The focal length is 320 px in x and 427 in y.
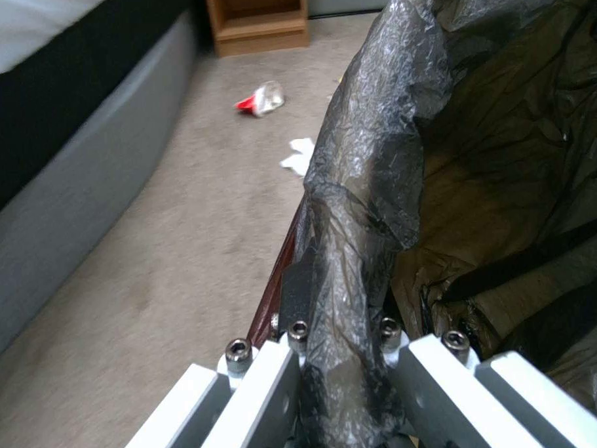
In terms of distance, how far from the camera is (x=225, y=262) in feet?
2.202

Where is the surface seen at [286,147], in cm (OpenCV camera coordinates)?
(-3.4, -16.4, 92.2)

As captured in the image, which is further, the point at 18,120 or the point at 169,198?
the point at 169,198

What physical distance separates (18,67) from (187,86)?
608 mm

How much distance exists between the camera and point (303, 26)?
1.405m

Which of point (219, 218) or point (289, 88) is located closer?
point (219, 218)

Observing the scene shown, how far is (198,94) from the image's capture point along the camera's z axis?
1190 mm

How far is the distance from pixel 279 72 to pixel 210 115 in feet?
1.080

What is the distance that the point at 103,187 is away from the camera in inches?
29.11

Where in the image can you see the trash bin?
(487, 188)

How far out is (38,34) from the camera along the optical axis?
58.1cm

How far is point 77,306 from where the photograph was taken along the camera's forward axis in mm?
623

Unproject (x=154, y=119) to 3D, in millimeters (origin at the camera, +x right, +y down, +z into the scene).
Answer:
(-399, -218, 899)

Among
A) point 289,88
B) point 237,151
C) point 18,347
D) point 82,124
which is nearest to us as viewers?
point 18,347

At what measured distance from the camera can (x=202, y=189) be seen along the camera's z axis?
2.720ft

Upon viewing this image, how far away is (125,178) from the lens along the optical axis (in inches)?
31.46

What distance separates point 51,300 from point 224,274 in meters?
0.342

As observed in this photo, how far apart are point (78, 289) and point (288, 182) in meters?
0.487
